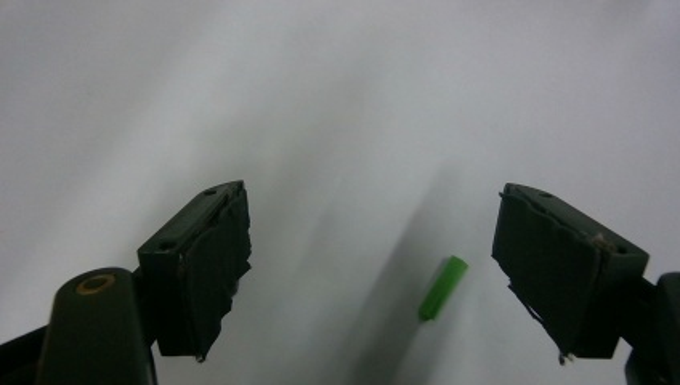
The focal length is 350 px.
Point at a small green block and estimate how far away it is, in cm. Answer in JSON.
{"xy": [454, 268], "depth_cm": 13.1}
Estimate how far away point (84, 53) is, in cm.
15.4
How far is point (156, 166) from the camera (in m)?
0.142
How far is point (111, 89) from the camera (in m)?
0.150
